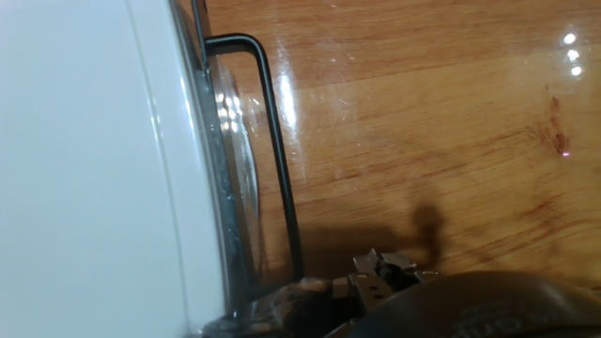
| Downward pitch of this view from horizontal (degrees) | 88 deg |
